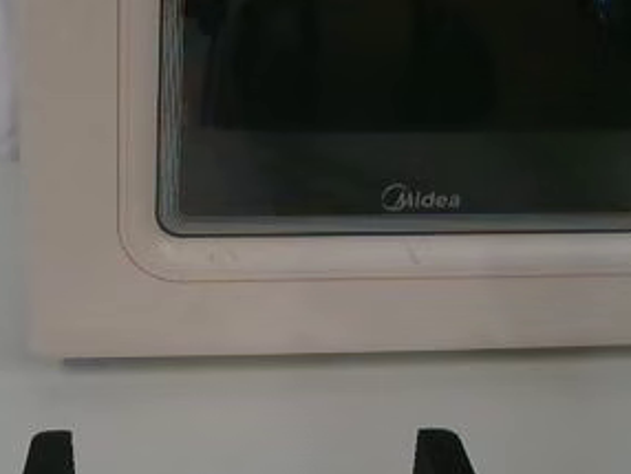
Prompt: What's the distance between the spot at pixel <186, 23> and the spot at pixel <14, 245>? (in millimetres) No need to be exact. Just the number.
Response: 229

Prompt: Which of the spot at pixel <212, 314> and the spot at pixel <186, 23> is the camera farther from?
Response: spot at pixel <212, 314>

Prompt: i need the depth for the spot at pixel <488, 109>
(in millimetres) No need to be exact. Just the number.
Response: 370

